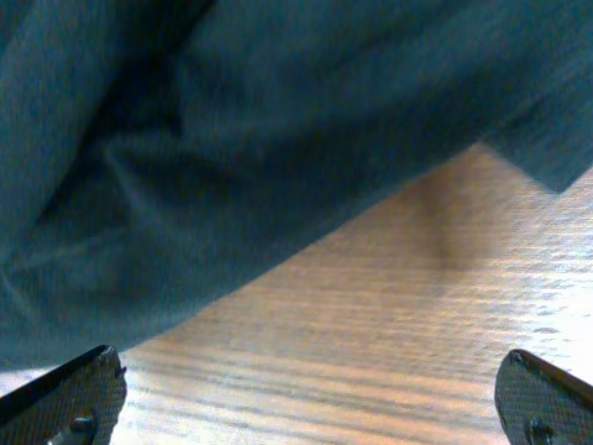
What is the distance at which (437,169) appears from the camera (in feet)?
0.37

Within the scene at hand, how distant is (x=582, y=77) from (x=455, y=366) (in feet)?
0.29

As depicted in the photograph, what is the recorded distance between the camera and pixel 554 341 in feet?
0.37

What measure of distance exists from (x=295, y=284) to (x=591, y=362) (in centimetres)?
9.2

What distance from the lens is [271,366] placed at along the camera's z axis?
0.507ft

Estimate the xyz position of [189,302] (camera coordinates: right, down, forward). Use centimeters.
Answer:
(-4.1, 3.1, 15.6)

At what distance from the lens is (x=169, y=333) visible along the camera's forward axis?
170 mm

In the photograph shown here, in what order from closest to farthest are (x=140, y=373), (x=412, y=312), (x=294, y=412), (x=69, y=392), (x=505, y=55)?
1. (x=69, y=392)
2. (x=505, y=55)
3. (x=412, y=312)
4. (x=294, y=412)
5. (x=140, y=373)

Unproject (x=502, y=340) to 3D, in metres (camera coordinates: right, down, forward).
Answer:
(0.062, 0.036, 0.119)

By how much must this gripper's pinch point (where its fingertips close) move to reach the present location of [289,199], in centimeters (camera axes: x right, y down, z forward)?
(-0.5, -4.2, 3.4)

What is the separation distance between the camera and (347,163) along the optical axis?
0.392 feet

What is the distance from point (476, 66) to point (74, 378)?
11.4 cm

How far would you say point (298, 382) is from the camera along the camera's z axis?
152 millimetres

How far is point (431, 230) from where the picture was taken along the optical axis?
0.12 metres

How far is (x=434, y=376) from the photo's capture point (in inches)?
5.14

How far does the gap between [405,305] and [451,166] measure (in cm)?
4.7

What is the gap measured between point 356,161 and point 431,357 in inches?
2.70

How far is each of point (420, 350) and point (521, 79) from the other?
0.09 metres

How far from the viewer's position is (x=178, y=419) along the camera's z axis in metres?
0.18

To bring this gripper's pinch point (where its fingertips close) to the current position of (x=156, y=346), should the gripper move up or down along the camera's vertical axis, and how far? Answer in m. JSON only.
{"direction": "down", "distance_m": 0.019}

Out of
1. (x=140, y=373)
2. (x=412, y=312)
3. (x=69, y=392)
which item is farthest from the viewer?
(x=140, y=373)

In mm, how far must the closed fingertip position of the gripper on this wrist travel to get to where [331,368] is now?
54

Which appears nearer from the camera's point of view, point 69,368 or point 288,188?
point 69,368

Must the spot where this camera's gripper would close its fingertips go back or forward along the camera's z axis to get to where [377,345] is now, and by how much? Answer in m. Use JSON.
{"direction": "forward", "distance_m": 0.040}

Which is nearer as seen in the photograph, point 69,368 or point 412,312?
point 69,368

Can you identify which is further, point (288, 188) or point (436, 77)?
point (288, 188)

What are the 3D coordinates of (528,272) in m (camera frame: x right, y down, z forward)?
(0.066, 0.014, 0.111)
